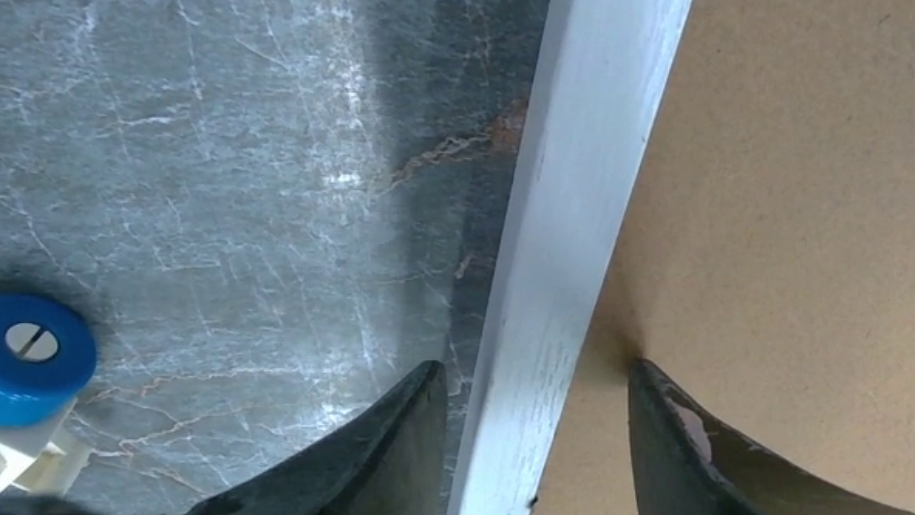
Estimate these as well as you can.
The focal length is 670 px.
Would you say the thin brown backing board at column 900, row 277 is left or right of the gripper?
Should be right.
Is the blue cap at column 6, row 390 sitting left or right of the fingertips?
I'd say left.
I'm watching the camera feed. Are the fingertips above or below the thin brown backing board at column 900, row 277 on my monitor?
The fingertips appear below the thin brown backing board at column 900, row 277 in the picture.
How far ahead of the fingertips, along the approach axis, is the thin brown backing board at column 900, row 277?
Around 1.3 cm forward.
